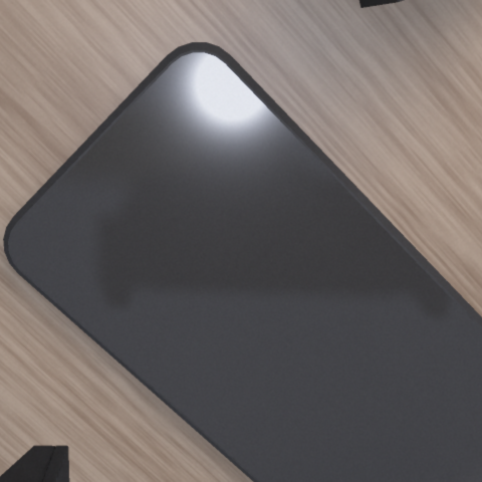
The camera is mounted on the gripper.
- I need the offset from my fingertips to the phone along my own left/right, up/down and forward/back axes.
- left: 0.004 m, then up: 0.017 m, then forward: 0.042 m
